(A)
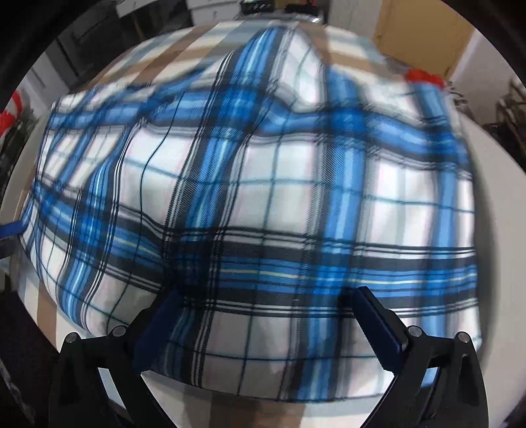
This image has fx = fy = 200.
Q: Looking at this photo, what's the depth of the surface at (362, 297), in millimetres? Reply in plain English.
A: Maybe 92mm.
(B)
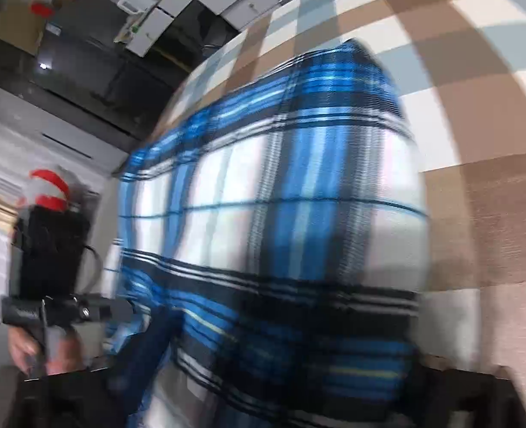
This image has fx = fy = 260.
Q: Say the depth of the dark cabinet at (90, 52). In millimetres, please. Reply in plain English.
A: Looks like 1269mm.
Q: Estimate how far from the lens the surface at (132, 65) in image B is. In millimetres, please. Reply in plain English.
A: Depth: 1417mm.
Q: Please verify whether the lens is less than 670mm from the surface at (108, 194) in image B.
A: Yes.
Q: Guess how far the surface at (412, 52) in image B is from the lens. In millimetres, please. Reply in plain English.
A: 148mm from the camera.
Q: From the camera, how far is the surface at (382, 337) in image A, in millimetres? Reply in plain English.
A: 68mm or so.
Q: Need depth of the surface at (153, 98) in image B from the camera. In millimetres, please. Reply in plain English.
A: Looks like 1718mm.
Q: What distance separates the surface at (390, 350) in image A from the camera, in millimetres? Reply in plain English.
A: 59mm from the camera.
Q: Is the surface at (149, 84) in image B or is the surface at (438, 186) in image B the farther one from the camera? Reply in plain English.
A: The surface at (149, 84) in image B is farther.
